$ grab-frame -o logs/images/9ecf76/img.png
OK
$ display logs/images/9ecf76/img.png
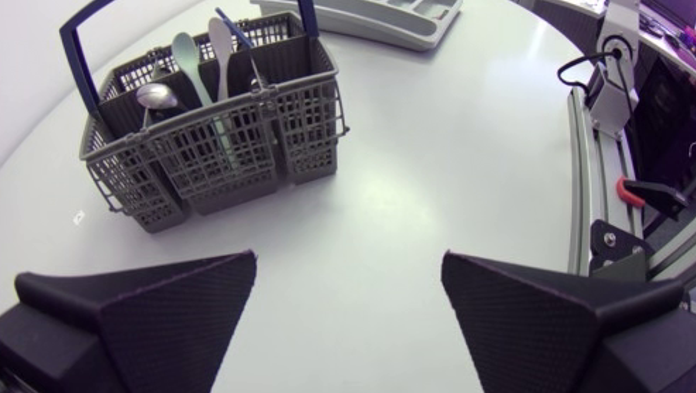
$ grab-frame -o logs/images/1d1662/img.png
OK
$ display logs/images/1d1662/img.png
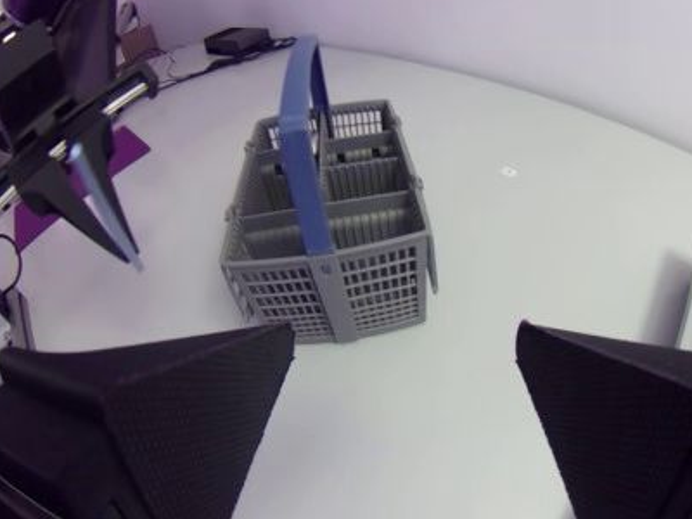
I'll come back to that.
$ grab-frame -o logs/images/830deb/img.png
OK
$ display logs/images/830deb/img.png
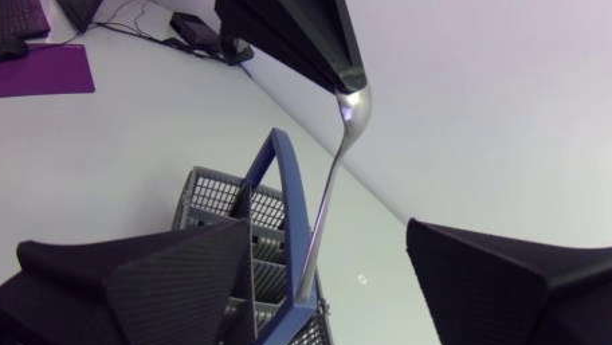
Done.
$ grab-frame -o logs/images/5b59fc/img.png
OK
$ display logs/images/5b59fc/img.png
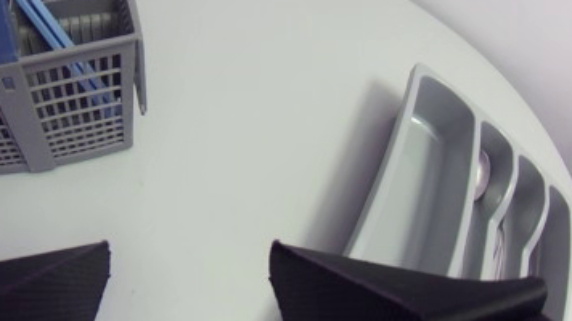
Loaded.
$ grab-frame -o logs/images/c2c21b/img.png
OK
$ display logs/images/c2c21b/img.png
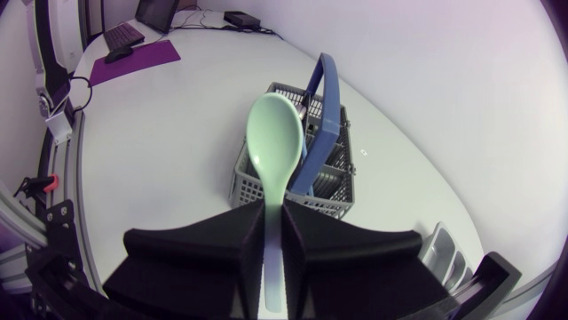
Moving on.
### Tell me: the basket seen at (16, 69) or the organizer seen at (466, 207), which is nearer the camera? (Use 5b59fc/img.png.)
The basket.

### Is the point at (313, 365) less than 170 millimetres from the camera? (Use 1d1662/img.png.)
No.

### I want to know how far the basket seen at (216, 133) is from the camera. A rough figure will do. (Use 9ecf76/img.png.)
Approx. 225 millimetres.

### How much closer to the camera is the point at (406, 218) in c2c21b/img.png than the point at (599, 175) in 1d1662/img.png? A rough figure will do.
69 millimetres.

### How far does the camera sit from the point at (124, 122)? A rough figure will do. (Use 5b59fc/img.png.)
Approx. 229 millimetres.

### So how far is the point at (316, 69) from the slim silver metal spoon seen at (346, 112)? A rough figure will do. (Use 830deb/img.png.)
Approx. 24 millimetres.

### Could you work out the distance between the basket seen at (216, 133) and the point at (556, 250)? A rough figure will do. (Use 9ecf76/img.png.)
Approx. 323 millimetres.

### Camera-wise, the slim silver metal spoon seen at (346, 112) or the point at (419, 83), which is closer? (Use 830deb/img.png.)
The slim silver metal spoon seen at (346, 112).

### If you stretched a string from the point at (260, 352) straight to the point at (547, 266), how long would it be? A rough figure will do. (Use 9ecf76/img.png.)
Approx. 261 millimetres.

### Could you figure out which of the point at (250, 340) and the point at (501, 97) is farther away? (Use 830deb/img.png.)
The point at (501, 97).

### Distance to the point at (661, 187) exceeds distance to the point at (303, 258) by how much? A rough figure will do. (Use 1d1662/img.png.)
Approx. 146 millimetres.

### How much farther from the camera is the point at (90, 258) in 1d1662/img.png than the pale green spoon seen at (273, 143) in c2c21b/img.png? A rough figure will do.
398 millimetres.

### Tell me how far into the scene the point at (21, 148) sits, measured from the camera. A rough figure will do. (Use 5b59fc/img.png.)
Approx. 193 millimetres.

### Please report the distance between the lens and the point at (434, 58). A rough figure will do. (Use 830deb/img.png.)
Approx. 631 millimetres.

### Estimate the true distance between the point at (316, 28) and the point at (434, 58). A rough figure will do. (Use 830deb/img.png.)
Approx. 618 millimetres.

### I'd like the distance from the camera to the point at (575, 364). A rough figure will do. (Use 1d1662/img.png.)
Approx. 67 millimetres.

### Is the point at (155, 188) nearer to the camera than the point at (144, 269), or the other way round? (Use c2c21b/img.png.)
The point at (144, 269).

